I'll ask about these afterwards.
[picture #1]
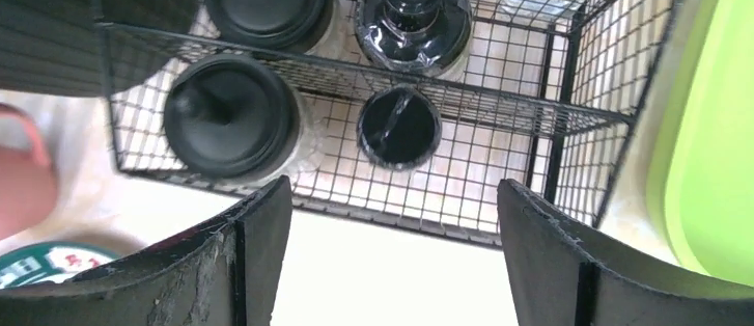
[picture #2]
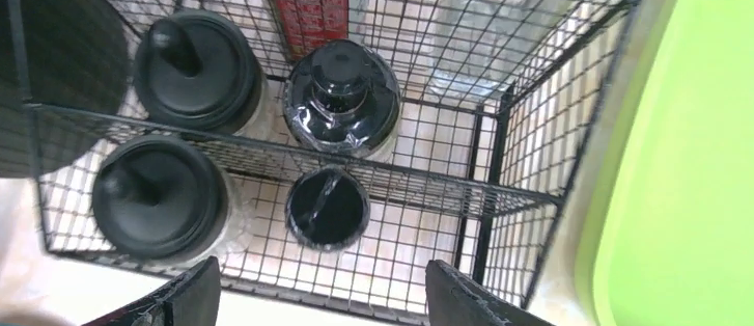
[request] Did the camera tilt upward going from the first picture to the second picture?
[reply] yes
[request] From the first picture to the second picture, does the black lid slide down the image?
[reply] yes
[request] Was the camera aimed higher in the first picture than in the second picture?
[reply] no
